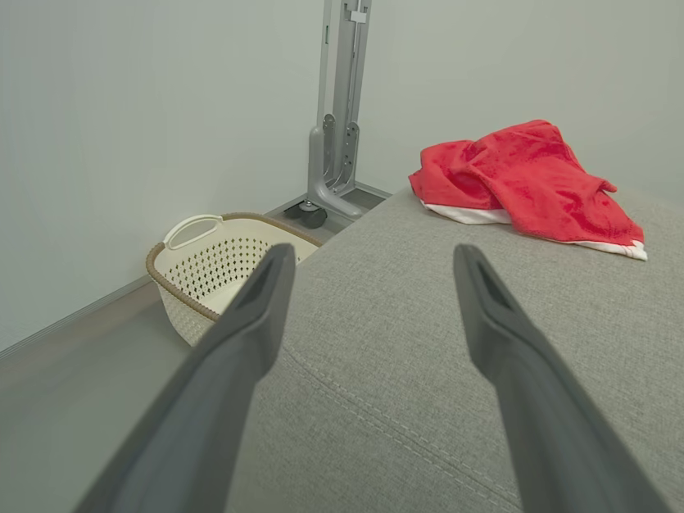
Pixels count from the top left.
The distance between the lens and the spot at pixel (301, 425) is 0.26 m.
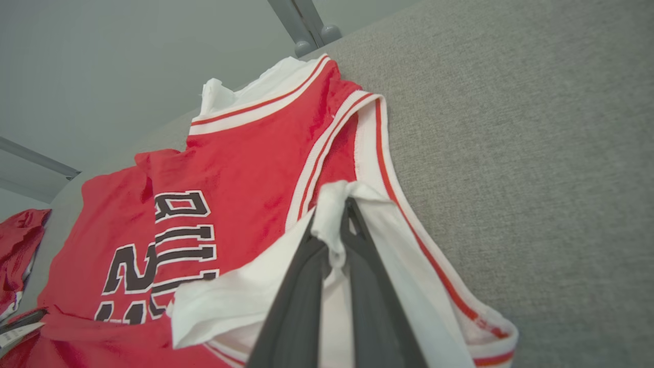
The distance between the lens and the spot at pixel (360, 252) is 0.07 m.
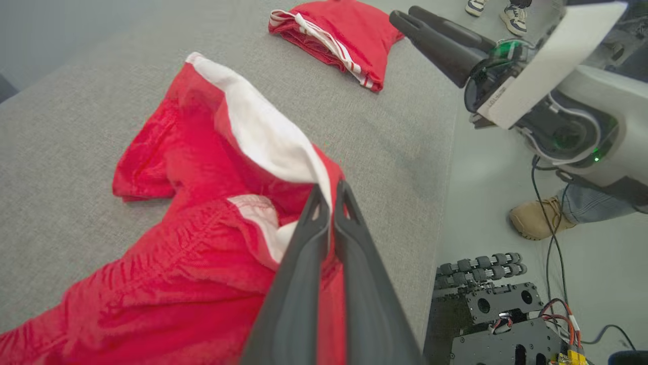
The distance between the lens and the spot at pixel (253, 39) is 0.35 m.
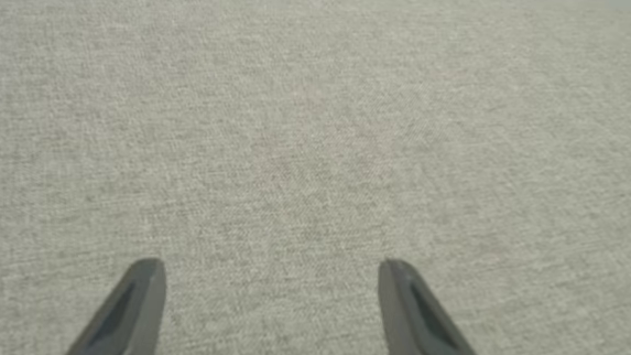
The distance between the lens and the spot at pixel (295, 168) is 0.16 m.
